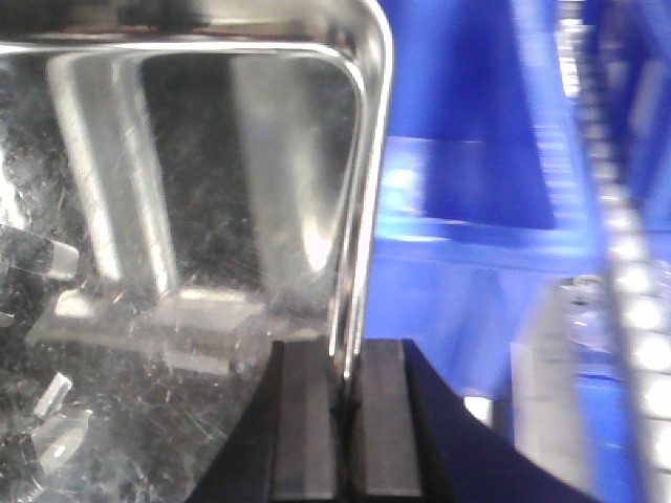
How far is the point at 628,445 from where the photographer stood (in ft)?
1.134

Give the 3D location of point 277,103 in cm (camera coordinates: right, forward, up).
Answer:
(-2.3, 21.2, 5.3)

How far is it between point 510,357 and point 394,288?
94 mm

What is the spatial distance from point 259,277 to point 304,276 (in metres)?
0.017

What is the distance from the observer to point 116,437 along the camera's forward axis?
16.3cm

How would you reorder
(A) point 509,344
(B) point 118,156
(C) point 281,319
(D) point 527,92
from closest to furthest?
(C) point 281,319 < (B) point 118,156 < (A) point 509,344 < (D) point 527,92

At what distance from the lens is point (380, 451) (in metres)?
0.085

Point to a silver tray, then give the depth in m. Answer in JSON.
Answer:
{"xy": [188, 210], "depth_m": 0.206}

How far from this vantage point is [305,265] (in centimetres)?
18.1

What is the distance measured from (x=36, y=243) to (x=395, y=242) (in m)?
0.155

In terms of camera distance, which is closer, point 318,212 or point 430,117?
point 318,212

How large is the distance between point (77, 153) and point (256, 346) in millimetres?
124

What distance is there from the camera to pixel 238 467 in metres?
0.076

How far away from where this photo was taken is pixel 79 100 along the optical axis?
0.234 metres

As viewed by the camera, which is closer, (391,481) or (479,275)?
(391,481)

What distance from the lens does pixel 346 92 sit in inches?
8.33

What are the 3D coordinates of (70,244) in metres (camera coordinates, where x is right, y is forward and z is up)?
(-0.104, 0.205, -0.004)

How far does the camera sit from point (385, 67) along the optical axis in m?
0.207
